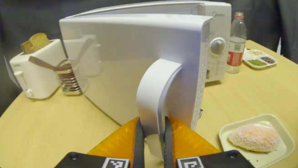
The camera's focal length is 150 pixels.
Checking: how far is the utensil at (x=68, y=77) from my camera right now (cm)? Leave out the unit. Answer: 41.5
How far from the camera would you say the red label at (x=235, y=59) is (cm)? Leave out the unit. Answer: 43.8
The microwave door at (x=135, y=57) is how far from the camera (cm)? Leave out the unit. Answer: 14.2
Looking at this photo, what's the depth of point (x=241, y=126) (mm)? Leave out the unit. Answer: 270
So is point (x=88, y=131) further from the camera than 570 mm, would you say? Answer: No
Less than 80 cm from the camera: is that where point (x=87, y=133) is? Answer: Yes
